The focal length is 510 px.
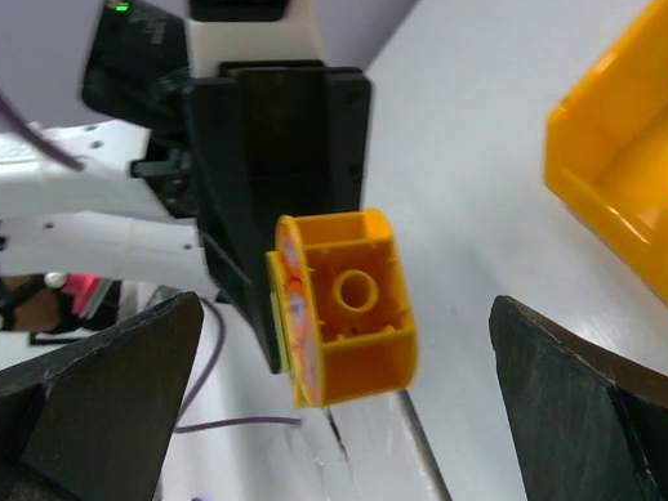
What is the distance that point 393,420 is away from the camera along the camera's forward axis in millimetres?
482

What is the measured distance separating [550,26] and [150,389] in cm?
50.0

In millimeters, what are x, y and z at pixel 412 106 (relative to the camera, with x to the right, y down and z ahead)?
(95, -175, 607)

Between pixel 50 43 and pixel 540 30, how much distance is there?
1.888ft

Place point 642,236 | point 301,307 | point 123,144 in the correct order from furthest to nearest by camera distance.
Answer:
point 123,144
point 642,236
point 301,307

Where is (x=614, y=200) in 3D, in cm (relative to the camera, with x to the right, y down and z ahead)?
(21.3, -3.8, 37.0)

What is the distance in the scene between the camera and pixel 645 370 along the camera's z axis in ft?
0.279

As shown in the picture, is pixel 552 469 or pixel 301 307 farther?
pixel 301 307

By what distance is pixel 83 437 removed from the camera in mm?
90

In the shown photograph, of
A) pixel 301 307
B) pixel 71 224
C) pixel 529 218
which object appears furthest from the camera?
pixel 71 224

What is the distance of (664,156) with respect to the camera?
34.9 centimetres

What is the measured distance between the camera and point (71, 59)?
653 mm

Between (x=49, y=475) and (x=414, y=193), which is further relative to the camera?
(x=414, y=193)

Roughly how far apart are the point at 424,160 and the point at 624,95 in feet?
0.787

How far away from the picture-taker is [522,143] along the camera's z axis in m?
0.457

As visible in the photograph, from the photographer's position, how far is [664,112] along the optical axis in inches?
14.03

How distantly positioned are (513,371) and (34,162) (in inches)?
14.30

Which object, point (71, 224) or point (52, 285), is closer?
point (71, 224)

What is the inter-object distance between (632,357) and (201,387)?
65.1 centimetres

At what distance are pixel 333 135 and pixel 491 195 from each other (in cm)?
28.7

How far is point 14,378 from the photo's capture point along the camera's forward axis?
87 millimetres

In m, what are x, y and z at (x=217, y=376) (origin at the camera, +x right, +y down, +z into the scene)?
(-0.178, 0.193, 0.788)

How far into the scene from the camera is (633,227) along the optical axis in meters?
0.312
